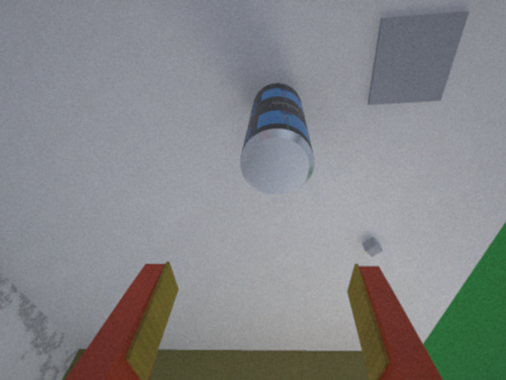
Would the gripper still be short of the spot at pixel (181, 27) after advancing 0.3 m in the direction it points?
No.
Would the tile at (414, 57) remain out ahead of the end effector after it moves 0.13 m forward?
Yes.
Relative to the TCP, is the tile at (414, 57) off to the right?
Yes.
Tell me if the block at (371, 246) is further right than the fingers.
Yes.
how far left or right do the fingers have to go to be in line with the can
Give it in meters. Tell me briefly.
It comes to 0.006 m to the right.
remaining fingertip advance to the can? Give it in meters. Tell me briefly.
Around 0.105 m to go.
